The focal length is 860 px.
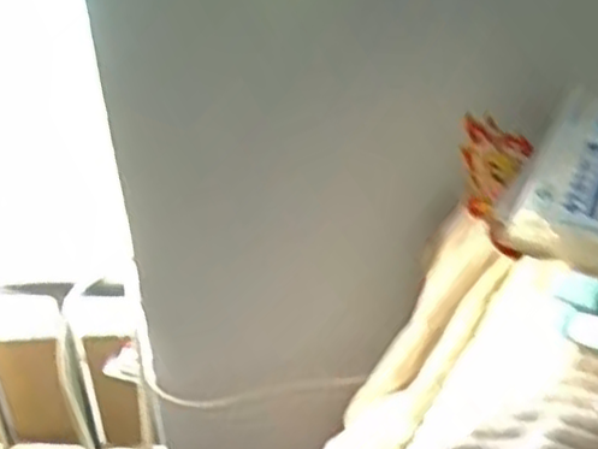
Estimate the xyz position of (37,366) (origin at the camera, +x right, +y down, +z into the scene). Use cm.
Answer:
(-37.7, 20.5, 123.0)

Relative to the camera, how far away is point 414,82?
0.96m

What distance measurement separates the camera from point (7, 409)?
1.26 m

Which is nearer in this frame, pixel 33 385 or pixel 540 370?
pixel 540 370

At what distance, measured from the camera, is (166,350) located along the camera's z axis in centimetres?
102.5

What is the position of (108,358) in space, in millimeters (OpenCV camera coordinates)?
(-245, 172, 1101)

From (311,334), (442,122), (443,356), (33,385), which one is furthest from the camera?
(33,385)

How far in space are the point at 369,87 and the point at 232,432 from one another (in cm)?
50.5

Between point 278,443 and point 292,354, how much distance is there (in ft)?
0.53

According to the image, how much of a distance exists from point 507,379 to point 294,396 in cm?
49.3

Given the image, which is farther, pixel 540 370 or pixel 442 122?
pixel 442 122

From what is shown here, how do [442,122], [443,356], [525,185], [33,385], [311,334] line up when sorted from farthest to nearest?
1. [33,385]
2. [311,334]
3. [442,122]
4. [443,356]
5. [525,185]

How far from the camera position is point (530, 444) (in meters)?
0.57

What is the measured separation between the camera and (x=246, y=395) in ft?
3.65

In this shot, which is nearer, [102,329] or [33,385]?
[102,329]

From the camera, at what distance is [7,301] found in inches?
43.29

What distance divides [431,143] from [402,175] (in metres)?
0.05

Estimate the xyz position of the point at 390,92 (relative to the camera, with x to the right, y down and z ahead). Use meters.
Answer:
(0.102, -0.148, 0.961)

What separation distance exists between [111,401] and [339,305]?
33.1cm

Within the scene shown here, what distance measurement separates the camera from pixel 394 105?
3.202ft

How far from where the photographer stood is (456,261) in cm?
73.5

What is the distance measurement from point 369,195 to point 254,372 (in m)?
0.27

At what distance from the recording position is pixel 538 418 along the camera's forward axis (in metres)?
0.58
